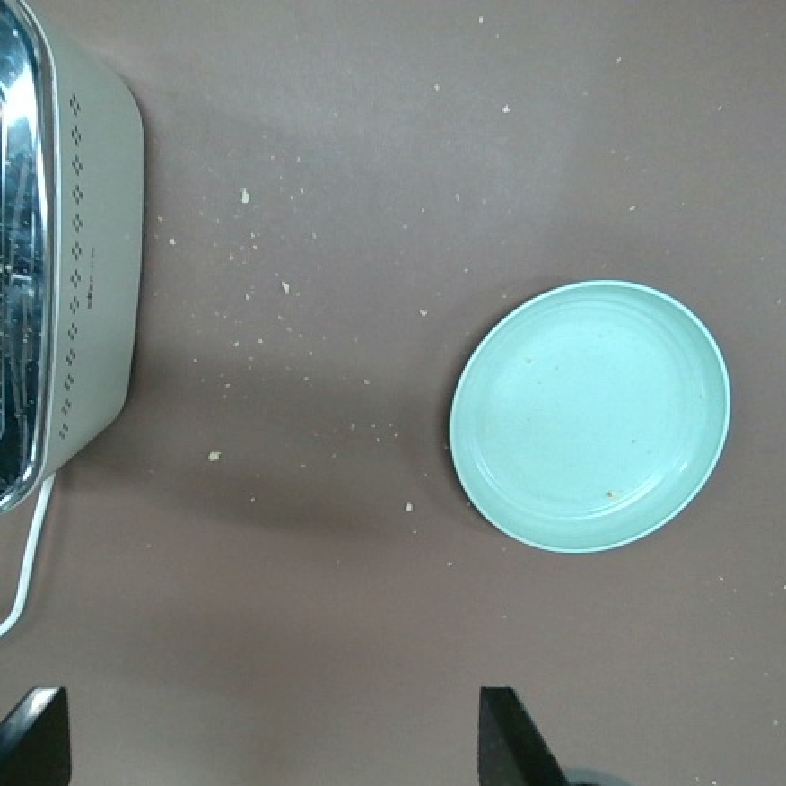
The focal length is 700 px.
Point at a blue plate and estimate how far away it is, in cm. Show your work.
Position in the image: (591, 413)
Endpoints: (451, 417), (729, 417)
Span in the image = 729 - 451 = 278 px
Real span ≈ 19.8 cm
Distance from the camera = focal length * real span / span in the image = 700 * 19.8 / 278 = 49.9 cm
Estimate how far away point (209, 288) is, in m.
0.484
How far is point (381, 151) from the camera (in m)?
0.460
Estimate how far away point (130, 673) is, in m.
0.570
